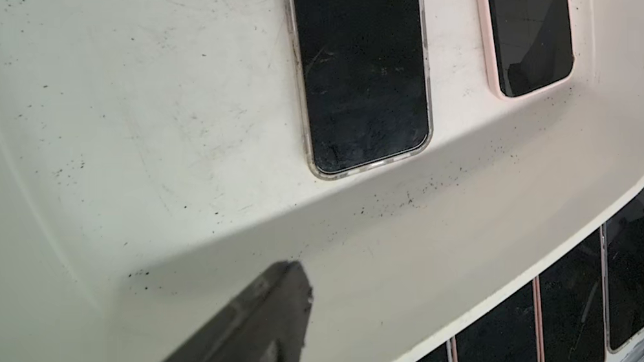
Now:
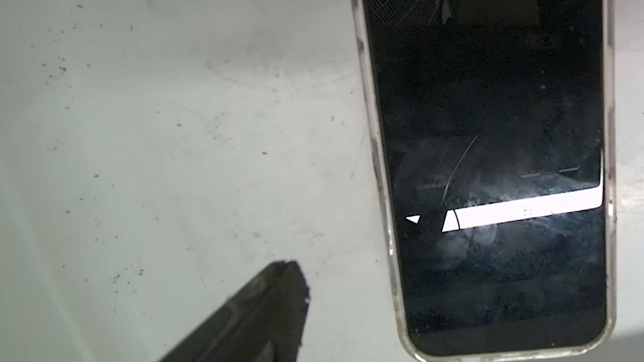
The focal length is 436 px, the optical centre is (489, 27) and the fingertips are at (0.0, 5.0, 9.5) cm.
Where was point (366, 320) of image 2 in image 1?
[277, 170]
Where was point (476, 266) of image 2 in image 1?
[356, 108]
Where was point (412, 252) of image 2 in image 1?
[317, 106]
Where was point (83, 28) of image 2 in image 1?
out of view
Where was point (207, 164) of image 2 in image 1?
[155, 67]
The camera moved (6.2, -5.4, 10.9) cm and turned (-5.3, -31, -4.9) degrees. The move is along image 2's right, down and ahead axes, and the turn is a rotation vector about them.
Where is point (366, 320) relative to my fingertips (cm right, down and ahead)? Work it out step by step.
In image 1: (277, 170)
Lens distortion: small
With the camera's turn undone = (277, 170) rotated by (5.3, 31, 4.9) degrees = (521, 107)
Parallax in y = 107 − 320 = -213 px
Pixels from centre = 107 − 27 = 80 px
Depth = (focal length × move down − pixels from centre × move ahead) ÷ parallax = (436 × (-5.4) − 80 × 10.9) ÷ (-213) = (-2354.4 − 872) ÷ (-213) = -3226.4 ÷ (-213) = 15.1 cm
Right of the camera ≈ -4.3 cm
Down from the camera ≈ 9.6 cm
From the fingertips = (right, down, depth) − fingertips = (-4.3, 9.6, 15.1) − (0.0, 5.0, 9.5) = (-4.3, 4.6, 5.6) cm
Between the fingers? no
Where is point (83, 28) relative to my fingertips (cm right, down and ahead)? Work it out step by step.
In image 1: out of view, so can't triangulate
Depth by eye ≈ 13.0 cm
Right of the camera = (x − centre x) × depth ÷ focal length = (83 − 489) × 13.0 ÷ 436 = -12.1 cm
Down from the camera = (y − centre y) × depth ÷ focal length = (28 − 27) × 13.0 ÷ 436 = 0.0 cm
From the fingertips = (right, down, depth) − fingertips = (-12.1, 0.0, 13.0) − (0.0, 5.0, 9.5) = (-12.1, -5.0, 3.5) cm
Between the fingers? no
